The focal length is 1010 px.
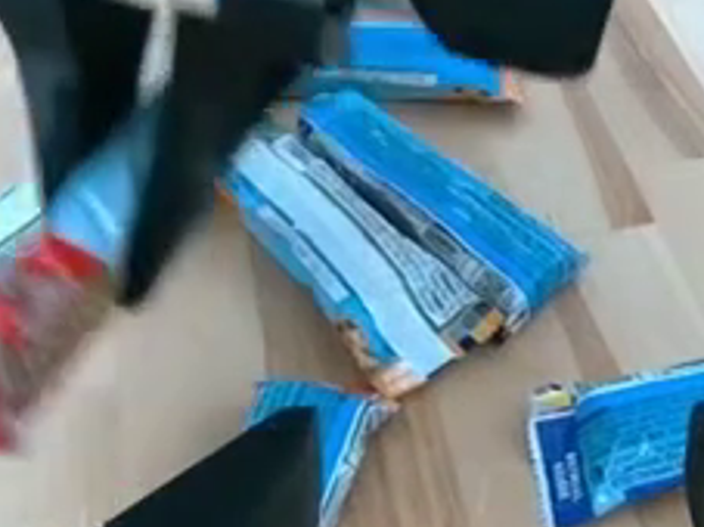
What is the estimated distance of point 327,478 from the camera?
25.2 cm

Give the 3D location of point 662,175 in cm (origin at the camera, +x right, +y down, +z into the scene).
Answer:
(10.9, -3.1, 34.6)

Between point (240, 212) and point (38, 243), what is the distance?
11.2 cm

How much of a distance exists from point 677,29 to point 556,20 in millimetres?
232

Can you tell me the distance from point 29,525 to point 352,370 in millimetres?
97

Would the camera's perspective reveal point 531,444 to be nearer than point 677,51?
Yes

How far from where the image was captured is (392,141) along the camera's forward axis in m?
0.336

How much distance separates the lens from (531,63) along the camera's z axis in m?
0.197

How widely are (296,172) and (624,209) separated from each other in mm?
111

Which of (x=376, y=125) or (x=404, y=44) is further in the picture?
(x=404, y=44)

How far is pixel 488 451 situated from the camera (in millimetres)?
277

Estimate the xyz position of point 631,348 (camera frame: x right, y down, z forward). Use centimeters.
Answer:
(8.4, 2.6, 29.8)

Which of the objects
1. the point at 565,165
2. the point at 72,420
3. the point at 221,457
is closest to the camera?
the point at 221,457

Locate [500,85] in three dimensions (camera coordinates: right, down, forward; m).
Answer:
(0.055, -0.065, 0.368)

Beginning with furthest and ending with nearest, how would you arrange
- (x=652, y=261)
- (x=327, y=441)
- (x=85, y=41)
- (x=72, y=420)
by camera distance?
(x=652, y=261) > (x=72, y=420) > (x=327, y=441) > (x=85, y=41)

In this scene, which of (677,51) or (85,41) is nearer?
(85,41)

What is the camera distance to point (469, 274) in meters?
0.301

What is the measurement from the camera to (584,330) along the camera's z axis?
0.303m

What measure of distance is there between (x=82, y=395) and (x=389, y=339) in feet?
0.296

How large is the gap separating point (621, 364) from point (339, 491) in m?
0.096

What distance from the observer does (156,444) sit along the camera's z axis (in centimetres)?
28.3

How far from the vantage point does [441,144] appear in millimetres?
360

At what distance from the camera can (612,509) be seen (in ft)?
0.862
